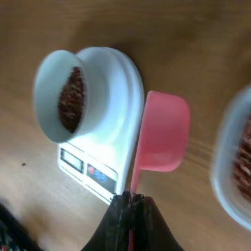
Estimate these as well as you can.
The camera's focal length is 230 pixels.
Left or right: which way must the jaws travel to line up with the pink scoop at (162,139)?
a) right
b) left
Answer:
a) right
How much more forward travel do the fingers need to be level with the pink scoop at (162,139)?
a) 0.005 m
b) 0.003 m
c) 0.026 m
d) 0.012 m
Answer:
c) 0.026 m
